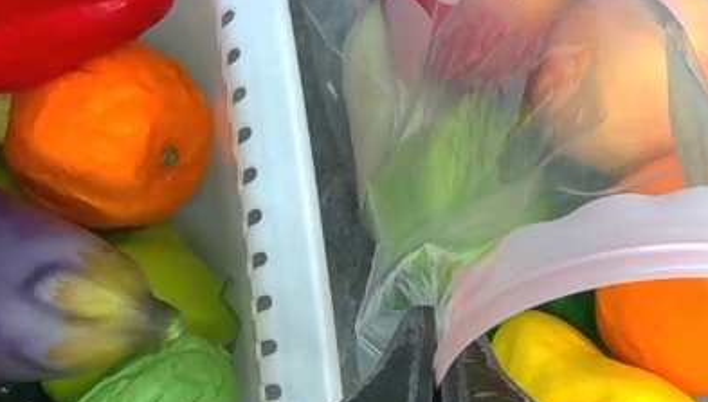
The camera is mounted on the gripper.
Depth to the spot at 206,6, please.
26.4 cm
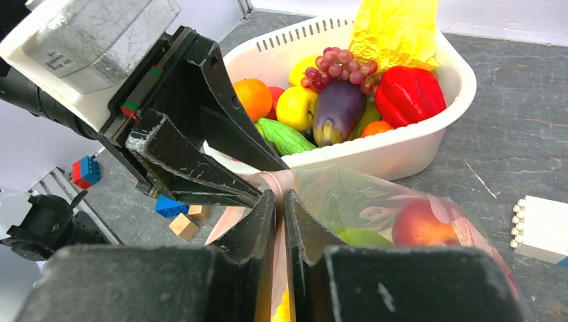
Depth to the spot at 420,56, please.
38.1 cm
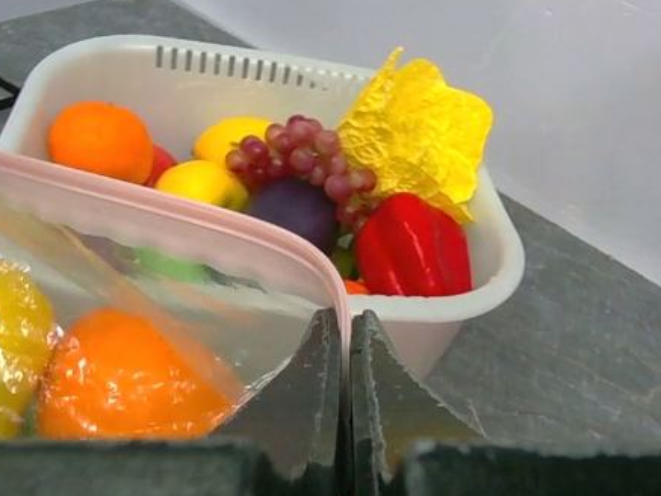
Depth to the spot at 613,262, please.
69.9 cm
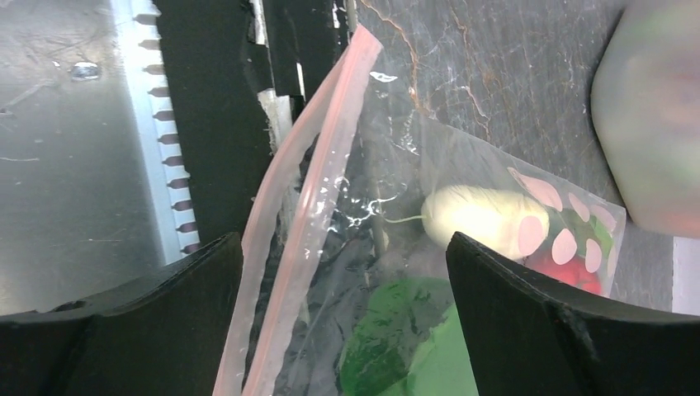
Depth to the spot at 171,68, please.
16.6 cm
